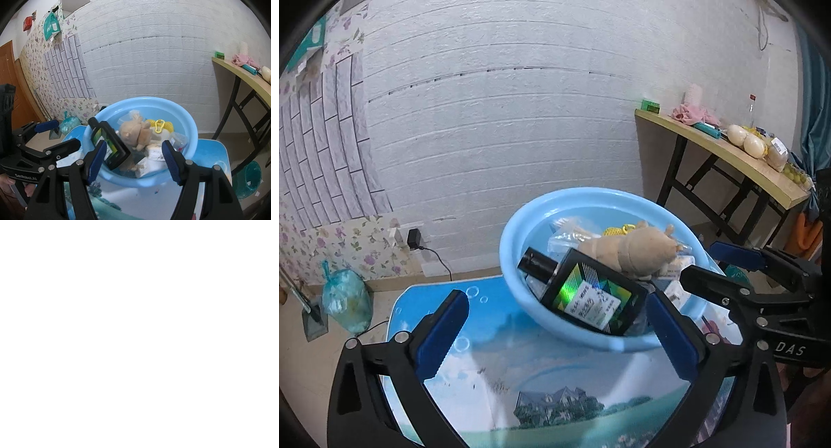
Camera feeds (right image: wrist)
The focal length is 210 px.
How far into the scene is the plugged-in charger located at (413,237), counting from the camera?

About 25.3 inches from the camera.

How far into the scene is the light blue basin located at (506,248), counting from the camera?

About 8.6 inches from the camera.

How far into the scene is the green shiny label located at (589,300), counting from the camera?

About 7.0 inches from the camera.

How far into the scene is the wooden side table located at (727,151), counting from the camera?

About 13.5 inches from the camera.

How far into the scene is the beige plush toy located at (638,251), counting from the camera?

About 7.1 inches from the camera.

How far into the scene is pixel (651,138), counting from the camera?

About 28.3 inches from the camera.

